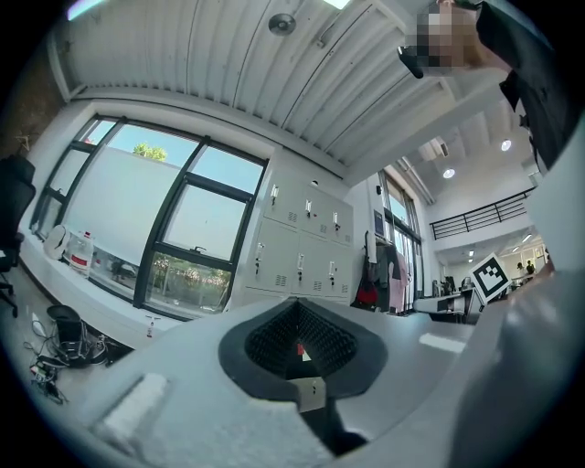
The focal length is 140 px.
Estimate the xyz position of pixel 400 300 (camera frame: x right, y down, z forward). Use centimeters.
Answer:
(166.5, 109.4, 172.9)

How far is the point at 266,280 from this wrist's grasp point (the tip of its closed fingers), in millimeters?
741

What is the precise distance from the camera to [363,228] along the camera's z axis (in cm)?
208.4

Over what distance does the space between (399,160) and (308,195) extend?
16.807ft

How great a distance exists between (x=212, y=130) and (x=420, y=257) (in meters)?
6.96

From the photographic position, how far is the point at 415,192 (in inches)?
189.96

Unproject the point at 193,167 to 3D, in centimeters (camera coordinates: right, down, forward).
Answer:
(-126.4, -78.9, 140.3)

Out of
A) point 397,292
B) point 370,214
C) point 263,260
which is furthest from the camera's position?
point 370,214

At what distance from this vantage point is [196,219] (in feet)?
4.29

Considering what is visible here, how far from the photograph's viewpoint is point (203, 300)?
3.924ft

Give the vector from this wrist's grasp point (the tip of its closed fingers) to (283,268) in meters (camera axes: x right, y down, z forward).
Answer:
(-0.079, 0.184, 0.749)

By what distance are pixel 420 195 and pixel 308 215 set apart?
7.17 metres

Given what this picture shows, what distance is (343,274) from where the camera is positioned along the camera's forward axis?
109.0cm

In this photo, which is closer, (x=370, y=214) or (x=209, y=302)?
(x=209, y=302)

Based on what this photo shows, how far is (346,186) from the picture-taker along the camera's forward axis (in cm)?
218.0

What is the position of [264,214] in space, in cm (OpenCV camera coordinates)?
(-19.8, -10.9, 88.3)

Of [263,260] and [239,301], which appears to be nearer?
[239,301]

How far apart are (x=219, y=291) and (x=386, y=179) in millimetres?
5171

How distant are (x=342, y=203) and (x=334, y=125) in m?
1.14

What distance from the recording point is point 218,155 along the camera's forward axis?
63.44 inches

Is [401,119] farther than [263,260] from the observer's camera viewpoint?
Yes

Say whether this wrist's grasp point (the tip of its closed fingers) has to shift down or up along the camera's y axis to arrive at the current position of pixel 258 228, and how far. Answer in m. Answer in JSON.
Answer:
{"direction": "up", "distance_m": 0.072}

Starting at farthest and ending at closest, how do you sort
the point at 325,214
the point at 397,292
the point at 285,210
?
the point at 397,292
the point at 325,214
the point at 285,210

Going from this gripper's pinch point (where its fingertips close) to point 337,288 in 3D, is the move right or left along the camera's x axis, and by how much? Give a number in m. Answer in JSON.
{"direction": "right", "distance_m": 0.332}

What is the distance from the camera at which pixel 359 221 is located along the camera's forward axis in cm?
207.8

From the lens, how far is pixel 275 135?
1603 millimetres

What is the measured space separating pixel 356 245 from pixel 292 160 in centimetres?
148.8
